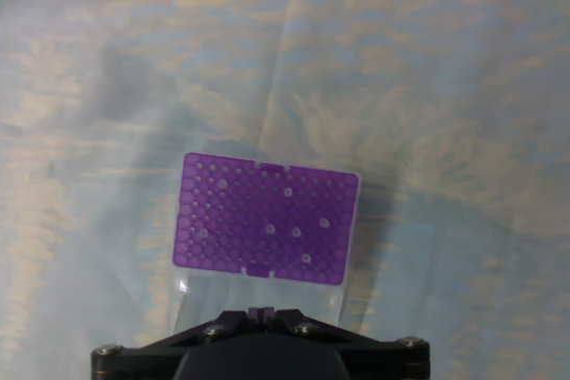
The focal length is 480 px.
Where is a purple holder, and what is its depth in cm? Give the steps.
Location: (265, 212)
Edge pixels: (179, 209), (351, 231)
Span in pixels = √((351 - 179)² + (231 - 209)²) = 173 px
True span ≈ 11.9 cm
Distance from the camera = focal length × true span / span in pixels = 480 × 11.9 / 173 = 33.0 cm
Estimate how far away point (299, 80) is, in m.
0.357
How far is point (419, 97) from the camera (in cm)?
36.0
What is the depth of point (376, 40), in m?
0.354
